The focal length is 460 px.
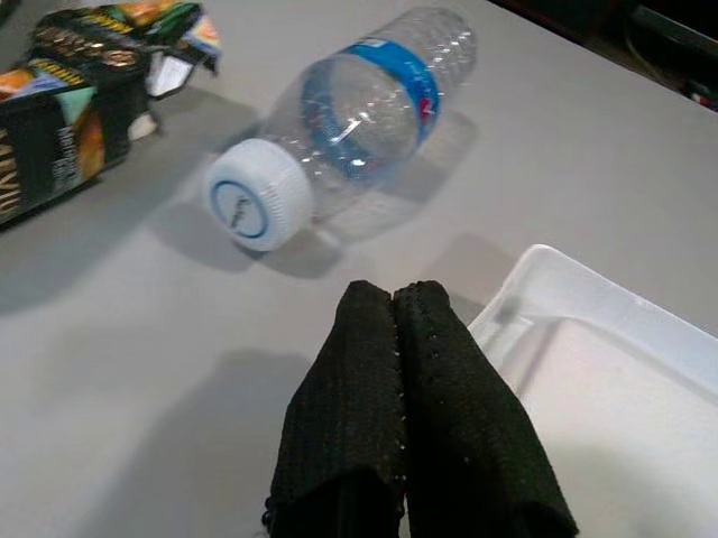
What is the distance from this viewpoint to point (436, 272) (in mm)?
179

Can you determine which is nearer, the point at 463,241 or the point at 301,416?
the point at 301,416

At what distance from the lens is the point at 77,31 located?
15.7 centimetres

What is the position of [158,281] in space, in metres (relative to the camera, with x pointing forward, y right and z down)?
(0.147, -0.064, 0.004)

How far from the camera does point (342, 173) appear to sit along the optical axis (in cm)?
17.1

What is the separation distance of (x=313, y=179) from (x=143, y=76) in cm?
6.8

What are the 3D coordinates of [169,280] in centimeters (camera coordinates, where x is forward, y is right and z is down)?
(14.8, -6.1, 0.4)

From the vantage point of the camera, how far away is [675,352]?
169 millimetres

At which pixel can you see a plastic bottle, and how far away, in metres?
(348,124), 0.162 metres

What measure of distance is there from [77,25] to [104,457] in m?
0.145

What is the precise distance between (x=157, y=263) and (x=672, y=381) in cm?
18.8

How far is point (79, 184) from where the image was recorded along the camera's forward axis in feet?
0.486

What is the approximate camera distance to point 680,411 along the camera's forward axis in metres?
0.159

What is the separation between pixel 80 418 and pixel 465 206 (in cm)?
16.7

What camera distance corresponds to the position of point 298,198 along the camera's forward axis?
141mm

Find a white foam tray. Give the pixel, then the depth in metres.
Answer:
(628, 387), 0.163 metres

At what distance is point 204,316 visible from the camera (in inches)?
5.67

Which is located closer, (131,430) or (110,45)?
(131,430)
